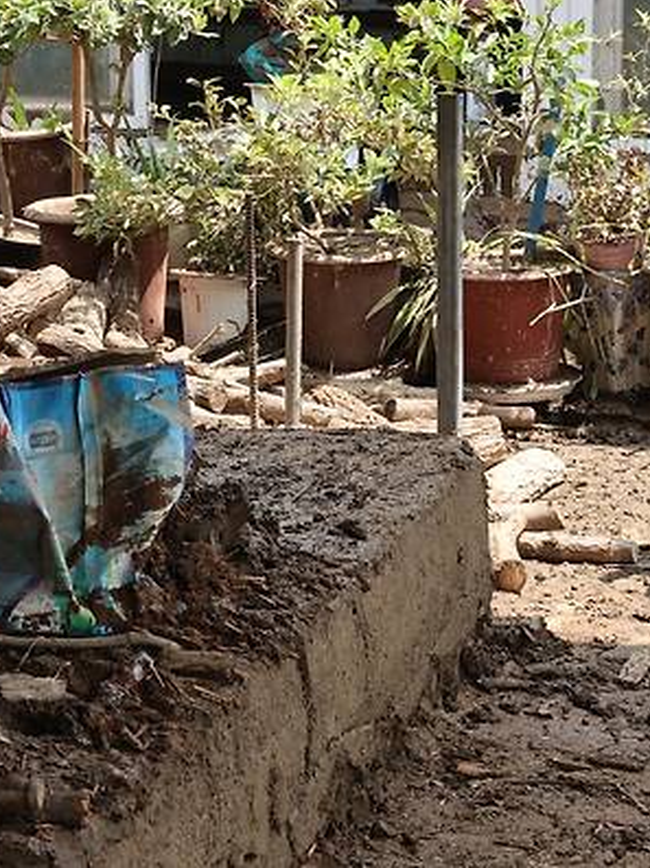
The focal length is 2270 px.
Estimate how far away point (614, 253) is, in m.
9.05
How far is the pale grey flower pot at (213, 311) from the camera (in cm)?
927.3
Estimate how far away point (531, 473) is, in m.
7.82
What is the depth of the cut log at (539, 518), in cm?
725.4
